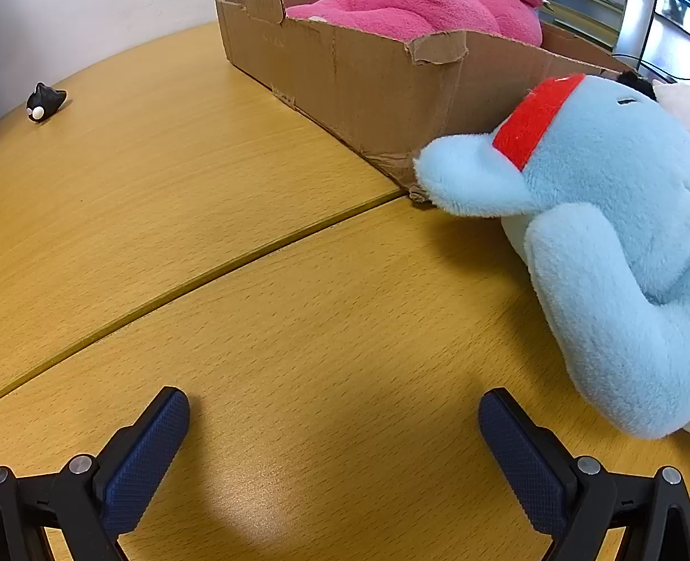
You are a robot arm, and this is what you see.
Input: Checking: how far is the point at column 259, row 308 from the point at column 174, row 188?
a: 2.4 cm
b: 5.1 cm
c: 10.6 cm
Output: c: 10.6 cm
Input: Find the distance between the point at column 575, row 440 and the camera.
a: 5.2 cm
b: 2.6 cm
c: 1.3 cm
d: 10.3 cm
Output: d: 10.3 cm
Input: Roughly how far is the point at column 228, row 292 from the point at column 102, row 242 in the actual scene?
a: 9.3 cm
b: 5.6 cm
Output: a: 9.3 cm
Input: Need the closer of the point at column 591, row 466 and the point at column 228, row 292 to the camera.
a: the point at column 228, row 292
b: the point at column 591, row 466
Output: b: the point at column 591, row 466
Input: From the camera, how far is the point at column 174, row 188?
a: 10.5 cm
b: 3.4 cm
c: 5.9 cm
d: 18.5 cm
Output: d: 18.5 cm
Input: What distance is the point at column 129, row 272 from the camera at?
a: 14.7 cm
b: 23.5 cm
Output: a: 14.7 cm
